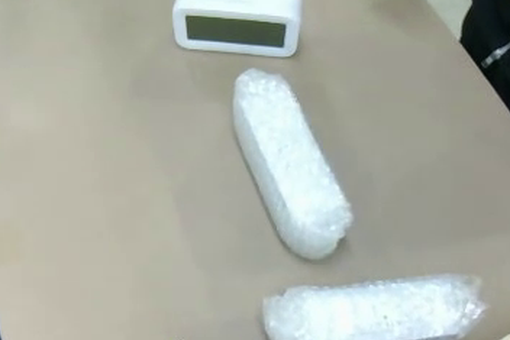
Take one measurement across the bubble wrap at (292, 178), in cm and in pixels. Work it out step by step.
Actual size ≈ 17.9 cm
Opposite edges: (241, 75), (330, 253)
Size in the image = √((330 − 241)² + (253 − 75)²) = 199 px
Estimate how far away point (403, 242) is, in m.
0.506
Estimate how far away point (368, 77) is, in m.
0.581
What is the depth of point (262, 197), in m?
0.487
